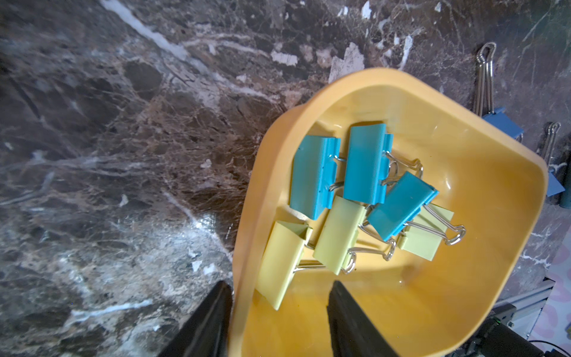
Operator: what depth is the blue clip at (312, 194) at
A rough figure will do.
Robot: It's 13 cm away.
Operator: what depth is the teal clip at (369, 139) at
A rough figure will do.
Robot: It's 13 cm away.
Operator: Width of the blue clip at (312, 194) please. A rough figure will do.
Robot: I'd estimate 3 cm.
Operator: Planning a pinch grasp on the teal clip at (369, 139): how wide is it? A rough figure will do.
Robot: Around 3 cm across.
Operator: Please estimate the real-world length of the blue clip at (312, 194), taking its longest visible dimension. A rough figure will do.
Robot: About 5 cm.
